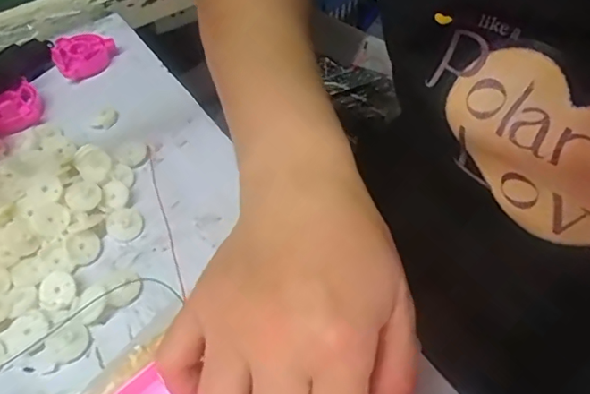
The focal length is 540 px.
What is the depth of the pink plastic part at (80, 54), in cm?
48.6
